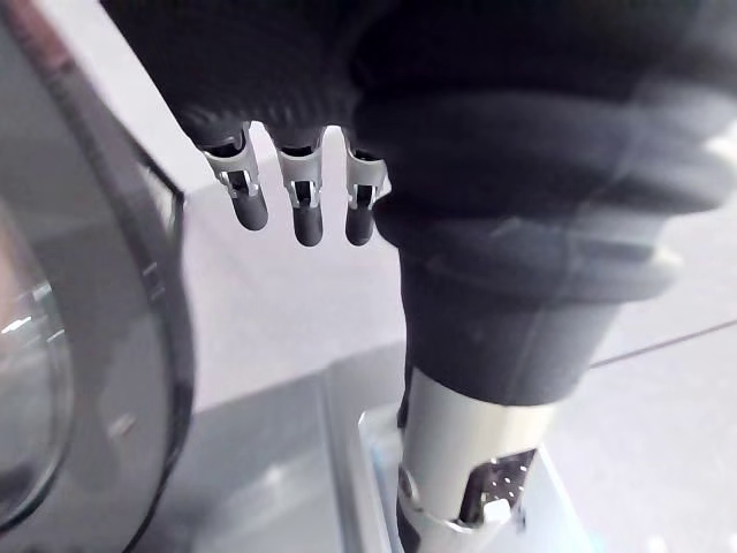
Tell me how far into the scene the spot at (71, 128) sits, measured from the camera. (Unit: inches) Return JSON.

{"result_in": 5.6}

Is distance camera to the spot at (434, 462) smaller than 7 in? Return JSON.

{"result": true}

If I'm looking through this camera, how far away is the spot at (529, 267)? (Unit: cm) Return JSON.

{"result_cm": 5.6}

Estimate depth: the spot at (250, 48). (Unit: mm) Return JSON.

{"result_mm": 63}

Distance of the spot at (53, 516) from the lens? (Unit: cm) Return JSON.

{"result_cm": 18.4}

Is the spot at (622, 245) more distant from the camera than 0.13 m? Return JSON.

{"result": false}

